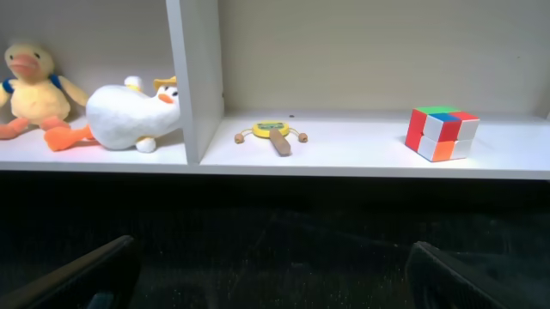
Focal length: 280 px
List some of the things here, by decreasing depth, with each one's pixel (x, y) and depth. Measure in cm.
1. yellow duck plush toy: [38, 98]; 37.7 cm
2. yellow rattle drum: [276, 131]; 37.3 cm
3. white duck plush toy: [119, 117]; 31.4 cm
4. colorful puzzle cube: [436, 133]; 30.6 cm

